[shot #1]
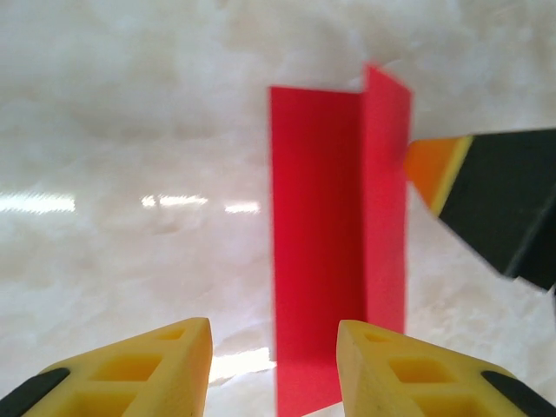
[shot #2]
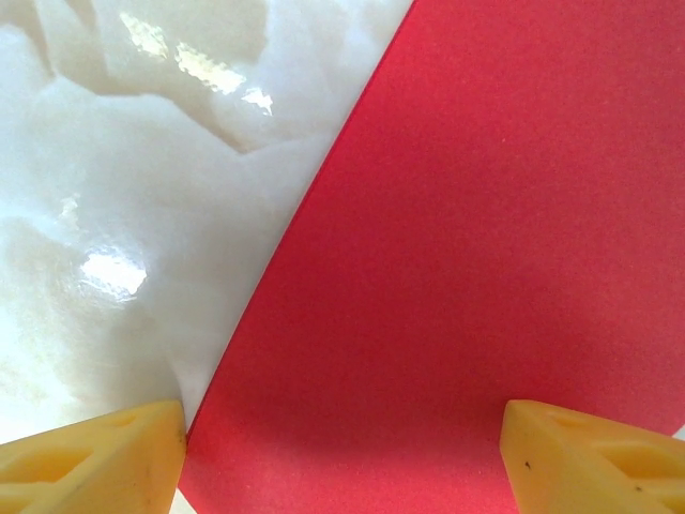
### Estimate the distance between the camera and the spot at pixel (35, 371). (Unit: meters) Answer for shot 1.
0.143

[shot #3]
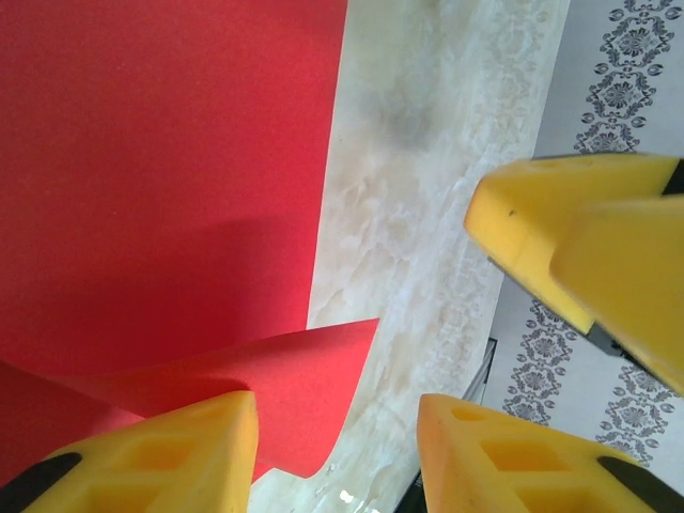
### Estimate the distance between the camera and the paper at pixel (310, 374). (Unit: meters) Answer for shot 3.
0.102

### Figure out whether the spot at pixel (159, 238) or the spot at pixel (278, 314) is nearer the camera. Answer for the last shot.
spot at pixel (159, 238)

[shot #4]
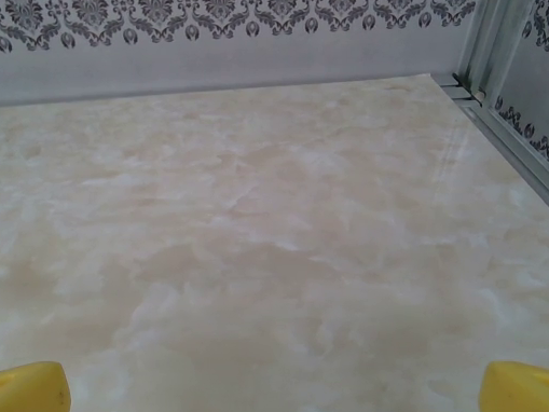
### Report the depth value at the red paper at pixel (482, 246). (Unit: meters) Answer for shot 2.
0.079

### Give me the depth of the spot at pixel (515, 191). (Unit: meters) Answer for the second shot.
0.075

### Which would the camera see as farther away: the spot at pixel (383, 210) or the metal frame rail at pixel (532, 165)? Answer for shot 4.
metal frame rail at pixel (532, 165)

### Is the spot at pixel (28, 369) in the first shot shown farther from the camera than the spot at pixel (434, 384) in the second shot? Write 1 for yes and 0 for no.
1

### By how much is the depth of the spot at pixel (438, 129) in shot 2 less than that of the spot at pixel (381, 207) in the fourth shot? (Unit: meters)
0.214

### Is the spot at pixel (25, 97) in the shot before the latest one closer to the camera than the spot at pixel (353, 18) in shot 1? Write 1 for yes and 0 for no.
1

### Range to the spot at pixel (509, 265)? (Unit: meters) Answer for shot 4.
0.250

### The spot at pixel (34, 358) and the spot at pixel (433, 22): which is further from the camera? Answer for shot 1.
spot at pixel (433, 22)

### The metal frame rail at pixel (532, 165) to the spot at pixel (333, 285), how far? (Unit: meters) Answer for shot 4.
0.234

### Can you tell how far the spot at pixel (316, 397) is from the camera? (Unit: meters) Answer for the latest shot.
0.188

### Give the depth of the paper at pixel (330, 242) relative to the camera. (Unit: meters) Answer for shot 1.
0.199

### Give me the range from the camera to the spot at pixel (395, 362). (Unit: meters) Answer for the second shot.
0.086

